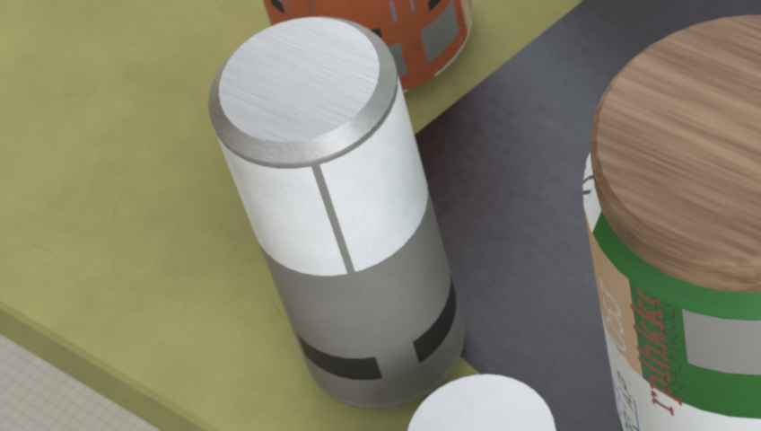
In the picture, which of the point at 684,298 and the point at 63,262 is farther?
the point at 63,262

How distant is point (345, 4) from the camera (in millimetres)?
655

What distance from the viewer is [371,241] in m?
0.550

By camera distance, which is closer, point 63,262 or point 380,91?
point 380,91

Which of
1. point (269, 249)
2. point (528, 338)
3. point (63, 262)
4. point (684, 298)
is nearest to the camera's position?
point (684, 298)

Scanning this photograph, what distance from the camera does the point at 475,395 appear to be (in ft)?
1.858

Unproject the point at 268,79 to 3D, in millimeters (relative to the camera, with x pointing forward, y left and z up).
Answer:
(532, 31, 37)

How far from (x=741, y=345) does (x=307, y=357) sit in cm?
17.6

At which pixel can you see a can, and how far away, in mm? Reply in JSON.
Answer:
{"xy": [340, 207], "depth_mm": 534}

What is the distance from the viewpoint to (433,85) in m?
0.701

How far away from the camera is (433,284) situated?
586 millimetres

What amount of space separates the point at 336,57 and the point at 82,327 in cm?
17.9

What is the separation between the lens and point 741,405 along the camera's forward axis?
498mm

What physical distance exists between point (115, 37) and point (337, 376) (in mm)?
204

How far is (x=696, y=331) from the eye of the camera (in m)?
0.477

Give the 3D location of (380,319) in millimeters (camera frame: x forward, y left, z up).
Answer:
(577, 0, -31)

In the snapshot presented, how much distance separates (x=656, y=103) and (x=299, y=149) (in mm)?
96

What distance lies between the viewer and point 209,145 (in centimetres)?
70.3
